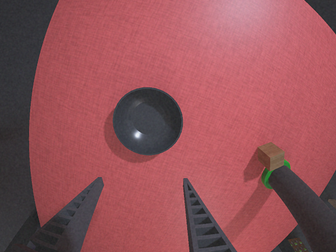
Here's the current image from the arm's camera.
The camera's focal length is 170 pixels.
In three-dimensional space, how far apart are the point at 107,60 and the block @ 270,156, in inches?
approximately 14.9 inches
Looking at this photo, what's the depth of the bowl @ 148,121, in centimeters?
approximately 31.6 centimeters
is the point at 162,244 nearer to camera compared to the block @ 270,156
no
